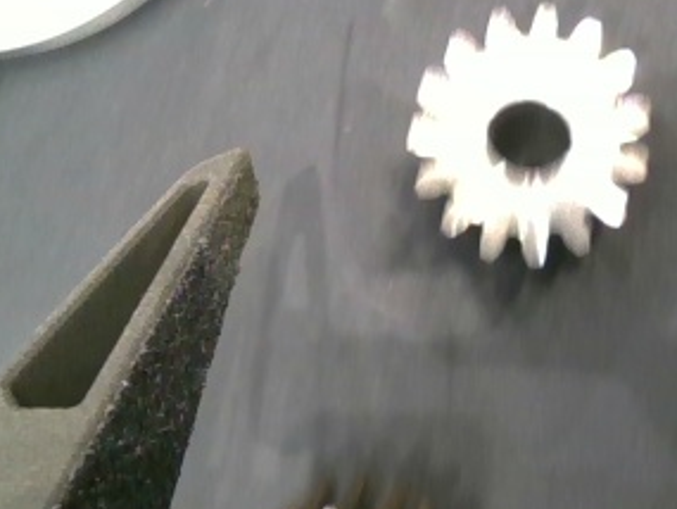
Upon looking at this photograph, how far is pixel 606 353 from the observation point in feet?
0.502

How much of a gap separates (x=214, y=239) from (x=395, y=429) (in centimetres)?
7.2

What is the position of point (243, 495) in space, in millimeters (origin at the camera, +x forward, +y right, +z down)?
(178, -19, 52)

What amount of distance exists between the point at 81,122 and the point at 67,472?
4.59 inches

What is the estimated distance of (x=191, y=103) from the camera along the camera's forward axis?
0.171 metres

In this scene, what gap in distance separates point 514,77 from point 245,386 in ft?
0.293

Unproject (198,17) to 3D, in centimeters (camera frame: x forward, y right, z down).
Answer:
(16.9, -2.9, -5.0)

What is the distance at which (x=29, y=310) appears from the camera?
187mm

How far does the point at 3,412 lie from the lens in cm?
8.4

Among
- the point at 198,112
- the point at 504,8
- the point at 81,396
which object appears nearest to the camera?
the point at 81,396

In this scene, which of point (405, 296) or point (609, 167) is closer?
point (609, 167)

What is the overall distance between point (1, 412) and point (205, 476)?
0.101 meters

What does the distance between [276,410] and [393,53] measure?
0.262 ft

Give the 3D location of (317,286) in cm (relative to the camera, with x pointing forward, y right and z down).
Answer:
(16.8, -0.4, 0.7)

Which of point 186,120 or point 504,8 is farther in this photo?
point 186,120

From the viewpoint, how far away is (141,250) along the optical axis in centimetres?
10.5

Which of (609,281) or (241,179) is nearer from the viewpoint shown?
(241,179)

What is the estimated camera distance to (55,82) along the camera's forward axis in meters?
0.179

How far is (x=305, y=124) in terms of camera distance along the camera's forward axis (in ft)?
0.541

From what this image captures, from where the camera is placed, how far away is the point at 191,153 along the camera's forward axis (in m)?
0.173

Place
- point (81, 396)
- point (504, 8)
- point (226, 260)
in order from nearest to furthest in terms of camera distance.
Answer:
point (81, 396) → point (226, 260) → point (504, 8)

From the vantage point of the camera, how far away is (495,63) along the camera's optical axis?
0.130 meters

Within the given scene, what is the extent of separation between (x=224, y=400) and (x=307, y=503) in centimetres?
2.8
